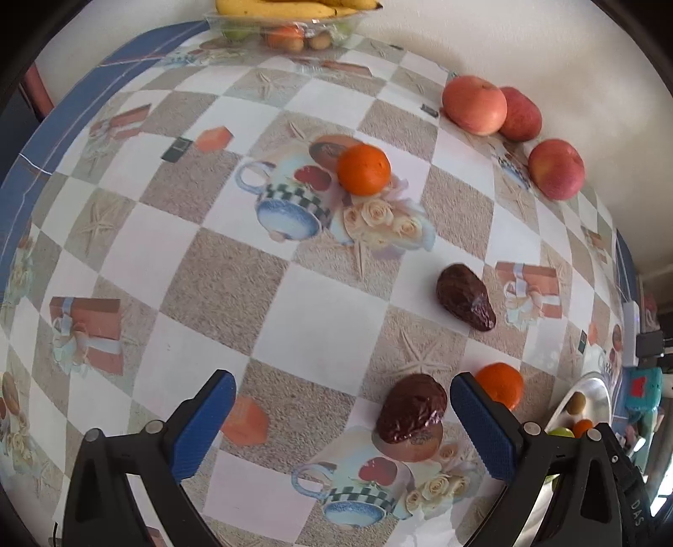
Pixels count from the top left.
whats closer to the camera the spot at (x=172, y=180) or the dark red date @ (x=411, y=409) dark red date @ (x=411, y=409)
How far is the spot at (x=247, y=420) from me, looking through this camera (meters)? 0.131
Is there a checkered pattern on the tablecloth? Yes, the tablecloth has a checkered pattern.
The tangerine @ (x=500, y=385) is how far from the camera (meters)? 0.134
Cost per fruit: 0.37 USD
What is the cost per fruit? 0.37 USD
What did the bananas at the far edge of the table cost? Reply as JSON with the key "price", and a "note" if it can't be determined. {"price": null, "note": "The photo does not show what the bananas cost."}
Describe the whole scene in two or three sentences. A gripper with two dark fingers and blue pads reaches over a table covered with a printed, checkered cloth. Orange citrus fruits, wrinkled dark red dried fruits and three reddish round fruits are spread out on it. A clear container with bananas and other fruit sits at the far edge, and a metal dish with more fruit is at the lower right.
